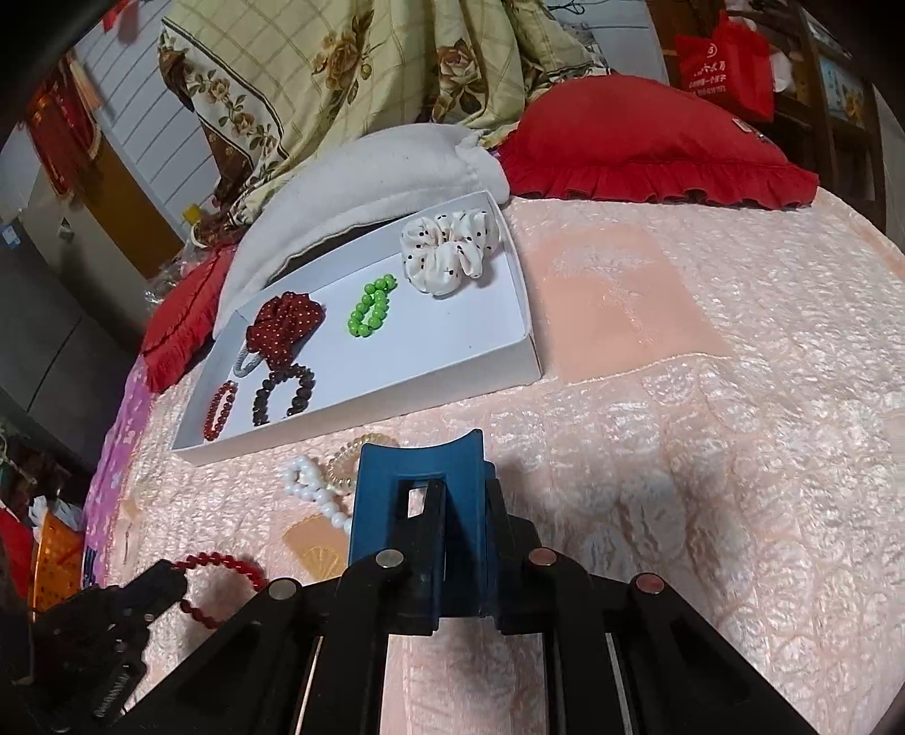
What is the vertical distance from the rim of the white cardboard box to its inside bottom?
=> approx. 1.1 in
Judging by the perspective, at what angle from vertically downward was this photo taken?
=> approx. 45°
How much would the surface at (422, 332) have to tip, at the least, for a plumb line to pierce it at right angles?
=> approx. 1°
